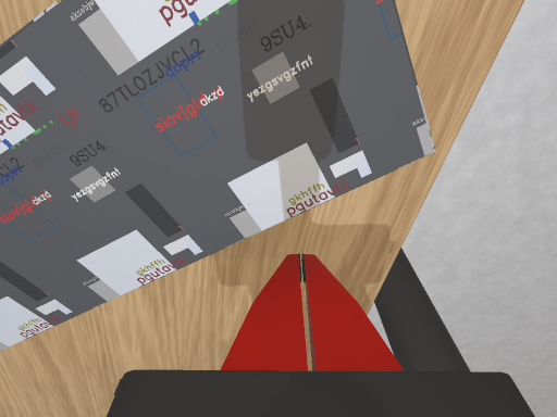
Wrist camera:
- Next: the box near column 184, row 136 or the spot at pixel column 518, row 239, which is closer to the camera?
[a] the box near column 184, row 136
[b] the spot at pixel column 518, row 239
- a
- Could you estimate how far the spot at pixel column 473, row 156 is from the camera?
[a] 120.6 centimetres
[b] 240.8 centimetres
[c] 85.3 centimetres
[d] 170.4 centimetres
- a
- Depth of the spot at pixel column 157, row 140 from the viewer?
[a] 20.5 centimetres
[b] 5.7 centimetres
[c] 10.8 centimetres
[d] 3.0 centimetres
- c
- Please tell me the depth of the spot at pixel column 469, row 327 as seen from the camera.
[a] 364.6 centimetres
[b] 89.3 centimetres
[c] 180.4 centimetres
[d] 44.2 centimetres
- c
- Camera distance of the spot at pixel column 77, row 366?
[a] 15.3 centimetres
[b] 4.2 centimetres
[c] 8.0 centimetres
[d] 29.3 centimetres
- d
- distance camera the spot at pixel column 98, row 373
[a] 30.0 centimetres
[b] 46.3 centimetres
- a
- How far is the box near column 184, row 136 from the spot at pixel column 143, row 368?
[a] 13.7 centimetres
[b] 27.7 centimetres
- b
- Can you measure the spot at pixel column 98, row 373 to the spot at pixel column 469, row 327?
[a] 949.0 centimetres
[b] 93.6 centimetres
[c] 438.5 centimetres
[d] 202.7 centimetres
- d
